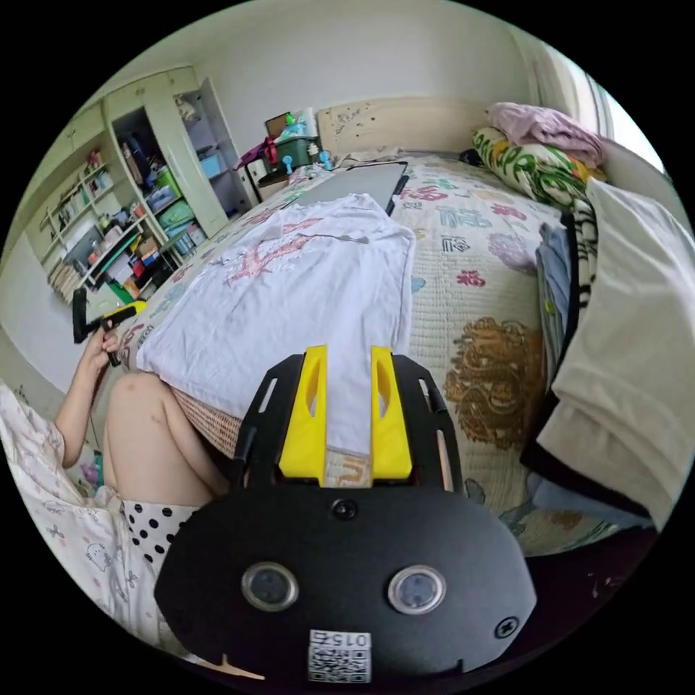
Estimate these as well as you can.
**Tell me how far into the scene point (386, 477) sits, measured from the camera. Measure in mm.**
Its depth is about 58 mm.

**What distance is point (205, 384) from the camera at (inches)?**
About 9.2 in from the camera.

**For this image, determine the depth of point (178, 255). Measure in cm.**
Depth: 146.6 cm.

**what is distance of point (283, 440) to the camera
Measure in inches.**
About 2.7 in from the camera.

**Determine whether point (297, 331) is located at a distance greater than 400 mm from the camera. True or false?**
False.

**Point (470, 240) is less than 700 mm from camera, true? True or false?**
True.

